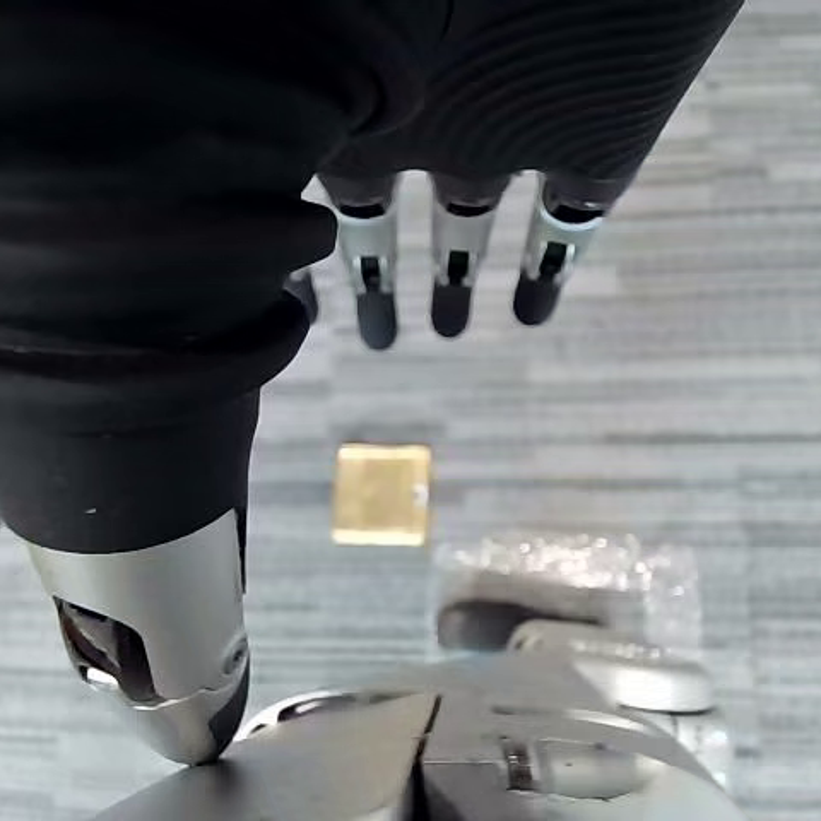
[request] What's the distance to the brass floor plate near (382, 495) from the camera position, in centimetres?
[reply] 61.6 cm or so.
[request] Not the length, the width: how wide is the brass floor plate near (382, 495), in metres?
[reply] 0.118 m or so.
